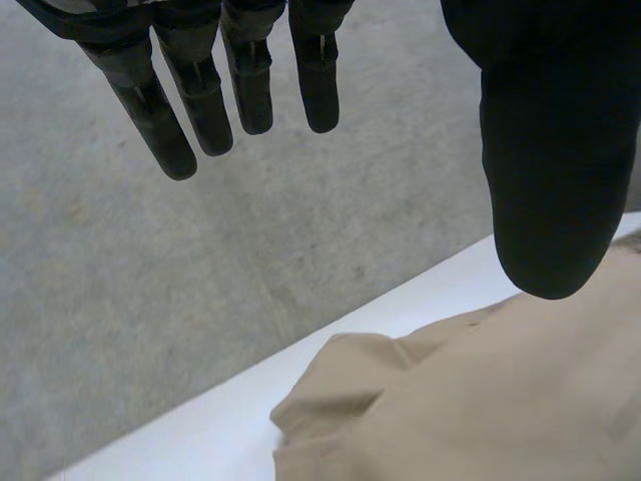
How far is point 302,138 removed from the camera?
854 millimetres

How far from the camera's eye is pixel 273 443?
1.549 ft

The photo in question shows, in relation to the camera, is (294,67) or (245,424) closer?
(245,424)

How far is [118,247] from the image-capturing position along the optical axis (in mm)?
716

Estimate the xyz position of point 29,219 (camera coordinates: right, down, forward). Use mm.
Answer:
(-503, -41, 671)

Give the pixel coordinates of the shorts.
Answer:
(481, 402)

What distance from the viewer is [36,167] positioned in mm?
678

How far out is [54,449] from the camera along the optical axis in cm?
66.7

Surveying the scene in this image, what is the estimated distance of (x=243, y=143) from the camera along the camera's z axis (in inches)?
31.78

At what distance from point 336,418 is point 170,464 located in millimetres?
262

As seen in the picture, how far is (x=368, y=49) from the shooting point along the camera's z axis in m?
0.92

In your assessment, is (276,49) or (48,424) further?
(276,49)

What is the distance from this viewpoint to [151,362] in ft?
2.38

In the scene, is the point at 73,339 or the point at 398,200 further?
the point at 398,200

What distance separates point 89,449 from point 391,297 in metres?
0.64

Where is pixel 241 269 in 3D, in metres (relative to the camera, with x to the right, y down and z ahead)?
(-0.160, 0.051, 0.794)

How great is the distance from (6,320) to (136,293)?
0.20 meters

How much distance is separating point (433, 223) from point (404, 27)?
488 millimetres
